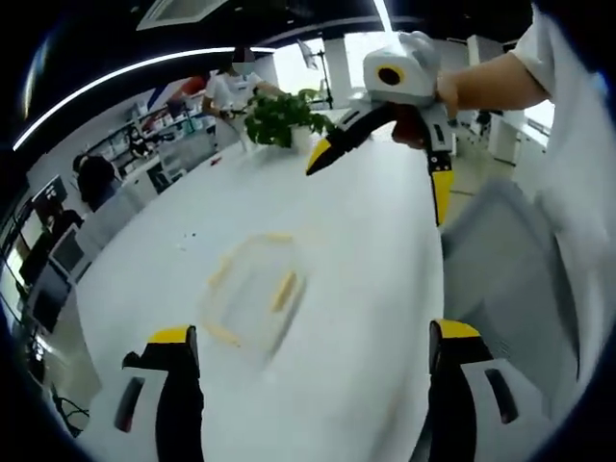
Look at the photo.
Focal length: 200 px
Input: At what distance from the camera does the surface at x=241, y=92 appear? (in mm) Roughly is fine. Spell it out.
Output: One thousand two hundred eighty millimetres
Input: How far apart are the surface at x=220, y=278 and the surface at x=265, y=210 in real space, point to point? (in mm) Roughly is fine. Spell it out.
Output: Two hundred twenty-four millimetres
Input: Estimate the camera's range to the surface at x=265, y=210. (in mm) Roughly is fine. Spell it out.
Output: Five hundred twenty-four millimetres
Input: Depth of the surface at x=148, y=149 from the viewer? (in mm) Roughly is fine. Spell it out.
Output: Three thousand one hundred twenty-two millimetres
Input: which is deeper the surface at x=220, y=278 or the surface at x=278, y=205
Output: The surface at x=278, y=205
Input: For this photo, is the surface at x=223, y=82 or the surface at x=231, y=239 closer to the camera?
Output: The surface at x=231, y=239
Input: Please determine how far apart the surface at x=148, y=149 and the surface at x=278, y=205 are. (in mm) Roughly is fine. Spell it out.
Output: Four thousand seven hundred nine millimetres
